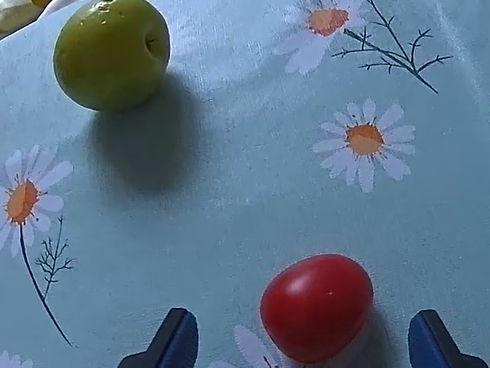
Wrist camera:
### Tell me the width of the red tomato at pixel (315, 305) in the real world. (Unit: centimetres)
The physical width of the red tomato at pixel (315, 305) comes out to 3.4 centimeters.

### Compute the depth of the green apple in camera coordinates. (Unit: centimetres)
The depth of the green apple is 14.2 centimeters.

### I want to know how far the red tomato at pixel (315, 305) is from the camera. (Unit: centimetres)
The range from the camera to the red tomato at pixel (315, 305) is 11.3 centimeters.

